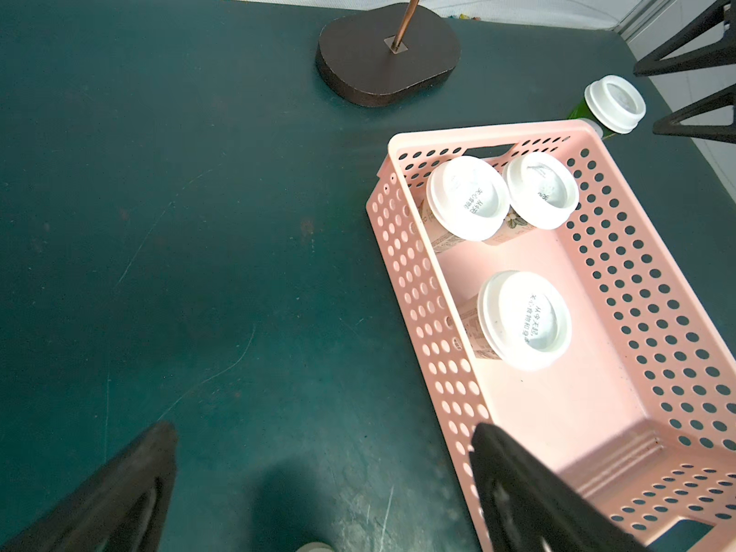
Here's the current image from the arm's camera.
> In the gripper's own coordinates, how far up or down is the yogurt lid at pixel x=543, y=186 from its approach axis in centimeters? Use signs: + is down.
-2.2
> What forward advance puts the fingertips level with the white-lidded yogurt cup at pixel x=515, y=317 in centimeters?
13.0
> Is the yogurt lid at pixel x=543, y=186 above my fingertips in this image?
yes
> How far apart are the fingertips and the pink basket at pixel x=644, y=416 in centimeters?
40.7
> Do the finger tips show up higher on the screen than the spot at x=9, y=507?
yes
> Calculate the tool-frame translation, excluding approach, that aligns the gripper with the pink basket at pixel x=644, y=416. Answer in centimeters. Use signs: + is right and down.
(32.8, 18.4)
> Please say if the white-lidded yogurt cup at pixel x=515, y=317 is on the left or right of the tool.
right
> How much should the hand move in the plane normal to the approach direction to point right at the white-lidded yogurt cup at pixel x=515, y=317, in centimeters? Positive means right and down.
(14.4, 4.9)
